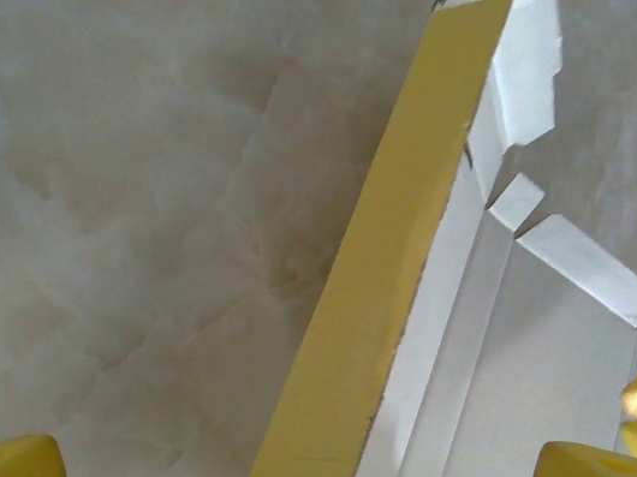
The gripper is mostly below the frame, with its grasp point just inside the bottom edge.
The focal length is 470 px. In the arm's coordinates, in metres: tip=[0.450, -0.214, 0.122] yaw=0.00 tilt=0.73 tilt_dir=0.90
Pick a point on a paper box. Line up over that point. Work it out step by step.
Paper box: at (363, 300)
Going straight down, the gripper lands at: (169, 401)
Offset right in the image ≈ 0.031 m
Offset up in the image ≈ 0.035 m
Image right, in the arm's axes = (cos(yaw), sin(yaw)) = (cos(0.00), sin(0.00)) = (1.000, 0.000)
Image up, in the arm's axes = (-sin(yaw), cos(yaw)) = (0.000, 1.000)
Move = offset right × image right + offset up × image up = 0.031 × (1.000, 0.000) + 0.035 × (0.000, 1.000) = (0.031, 0.035) m
Goal = tip + move = (0.450, -0.214) + (0.031, 0.035) = (0.481, -0.179) m
Length of the move = √(0.031² + 0.035²) = 0.047 m
Lined up before moving (within 0.02 m)? 0.047 ≥ 0.02, so no
